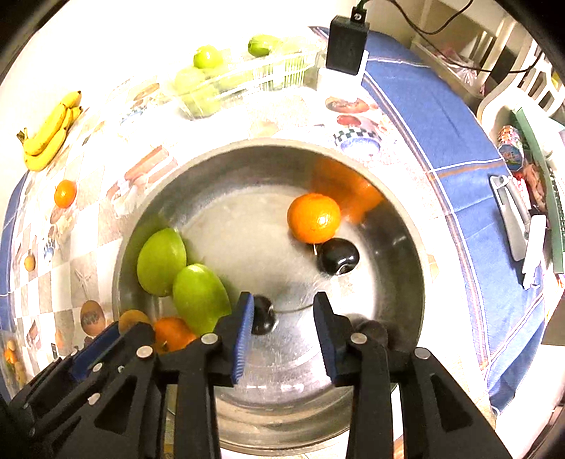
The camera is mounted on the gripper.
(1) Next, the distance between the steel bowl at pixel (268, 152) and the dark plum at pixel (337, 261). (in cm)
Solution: ~9.6 cm
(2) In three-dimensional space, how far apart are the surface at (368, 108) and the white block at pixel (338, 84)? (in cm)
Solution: ~4.4 cm
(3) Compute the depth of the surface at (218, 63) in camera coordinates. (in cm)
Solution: ~20.6 cm
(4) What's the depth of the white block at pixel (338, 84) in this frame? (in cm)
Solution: ~18.8 cm
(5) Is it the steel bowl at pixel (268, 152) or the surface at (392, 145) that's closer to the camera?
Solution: the steel bowl at pixel (268, 152)
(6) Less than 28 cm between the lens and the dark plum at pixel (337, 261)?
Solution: yes
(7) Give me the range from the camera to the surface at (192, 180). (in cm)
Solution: ~15.9 cm
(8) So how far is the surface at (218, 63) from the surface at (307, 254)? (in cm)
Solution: ~27.1 cm
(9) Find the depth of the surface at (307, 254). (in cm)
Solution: ~16.3 cm
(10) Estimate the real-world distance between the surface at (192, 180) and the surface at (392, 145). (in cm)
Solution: ~19.2 cm
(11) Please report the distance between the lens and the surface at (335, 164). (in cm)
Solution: ~15.0 cm
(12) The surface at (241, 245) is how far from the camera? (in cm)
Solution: ~16.7 cm
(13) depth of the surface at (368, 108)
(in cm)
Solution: ~20.1 cm
